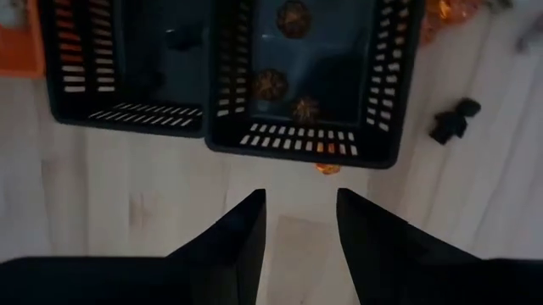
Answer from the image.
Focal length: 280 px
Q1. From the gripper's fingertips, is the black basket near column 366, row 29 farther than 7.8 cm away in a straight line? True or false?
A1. true

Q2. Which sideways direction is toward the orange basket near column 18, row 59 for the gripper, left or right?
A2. left

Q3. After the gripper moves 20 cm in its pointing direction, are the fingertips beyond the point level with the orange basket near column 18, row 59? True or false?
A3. true

